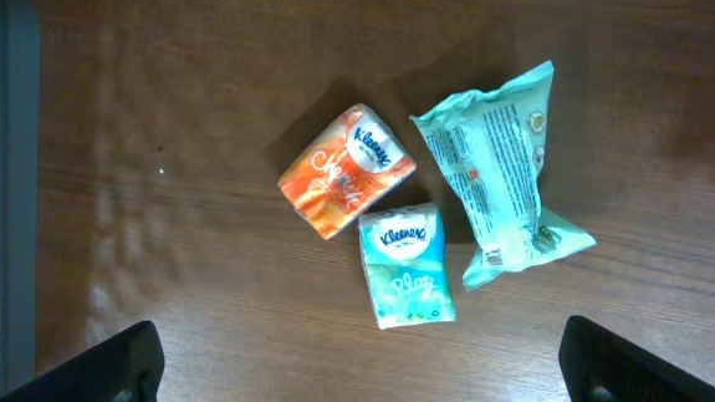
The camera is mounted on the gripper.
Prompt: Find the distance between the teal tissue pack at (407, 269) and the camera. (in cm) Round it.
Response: 25 centimeters

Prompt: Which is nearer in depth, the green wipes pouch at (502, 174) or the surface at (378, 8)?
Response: the green wipes pouch at (502, 174)

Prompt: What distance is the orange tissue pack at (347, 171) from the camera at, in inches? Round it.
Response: 10 inches

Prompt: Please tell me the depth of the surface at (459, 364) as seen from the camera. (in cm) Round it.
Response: 30 centimeters

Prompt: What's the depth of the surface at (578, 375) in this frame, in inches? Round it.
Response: 3 inches

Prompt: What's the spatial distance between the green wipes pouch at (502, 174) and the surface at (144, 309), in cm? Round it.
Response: 28 centimeters

